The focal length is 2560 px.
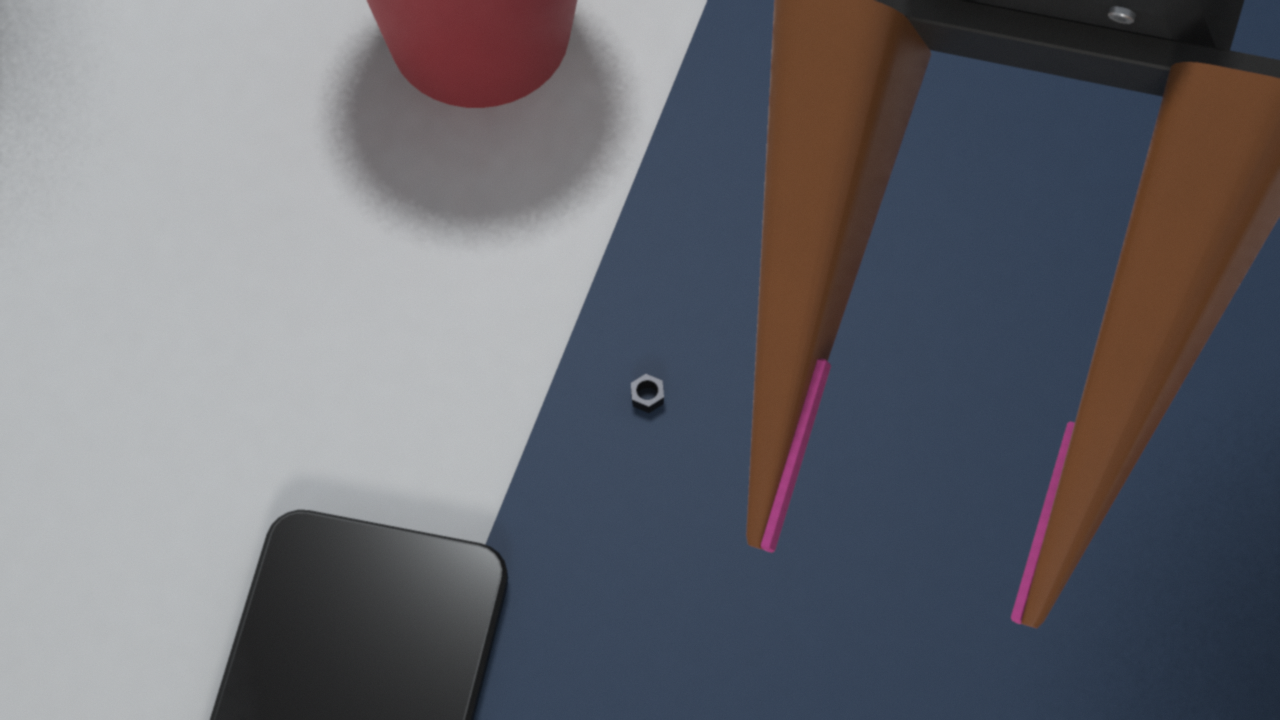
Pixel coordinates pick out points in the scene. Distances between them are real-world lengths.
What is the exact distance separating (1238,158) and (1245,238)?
1.5 centimetres

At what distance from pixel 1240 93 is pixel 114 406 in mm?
423

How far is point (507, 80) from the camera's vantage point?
0.82 m

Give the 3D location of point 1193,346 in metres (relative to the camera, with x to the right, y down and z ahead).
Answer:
(0.102, -0.002, 0.471)

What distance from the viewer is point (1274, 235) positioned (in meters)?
0.81

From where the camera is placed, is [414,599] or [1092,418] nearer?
[1092,418]

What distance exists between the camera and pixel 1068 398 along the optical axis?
0.78m

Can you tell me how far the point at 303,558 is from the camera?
748 millimetres

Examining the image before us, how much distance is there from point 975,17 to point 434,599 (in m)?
0.31

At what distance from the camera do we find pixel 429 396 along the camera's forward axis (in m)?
0.78

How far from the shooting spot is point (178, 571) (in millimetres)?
756

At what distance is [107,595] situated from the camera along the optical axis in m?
0.75

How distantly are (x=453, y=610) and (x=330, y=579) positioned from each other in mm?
37

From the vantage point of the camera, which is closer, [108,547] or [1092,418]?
[1092,418]

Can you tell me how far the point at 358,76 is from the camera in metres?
0.84

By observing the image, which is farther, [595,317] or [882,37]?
[595,317]

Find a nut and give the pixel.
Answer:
(647,383)

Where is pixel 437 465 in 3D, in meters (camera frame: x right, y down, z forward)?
(-0.061, 0.032, 0.772)
